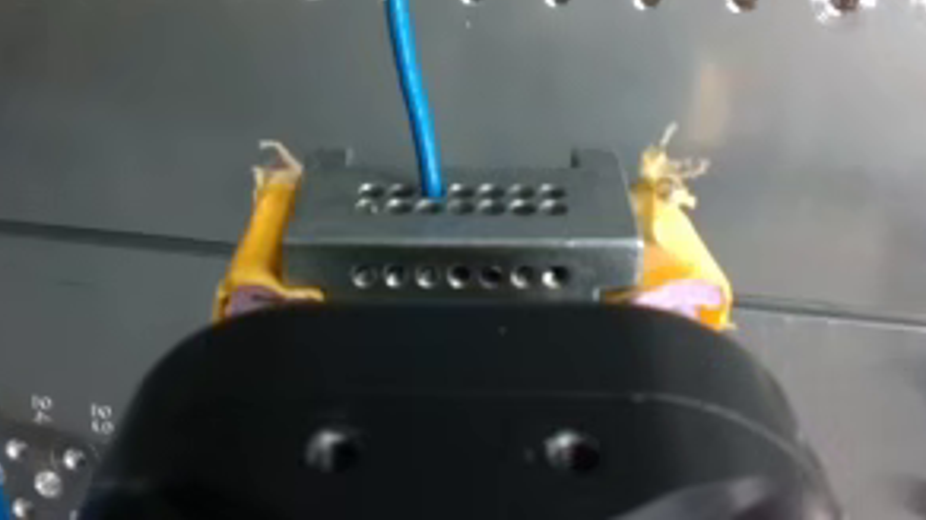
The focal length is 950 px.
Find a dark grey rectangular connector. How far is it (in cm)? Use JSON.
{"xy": [528, 236], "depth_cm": 11.3}
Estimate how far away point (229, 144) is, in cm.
24.6
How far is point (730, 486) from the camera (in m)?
0.070
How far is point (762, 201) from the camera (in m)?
0.215
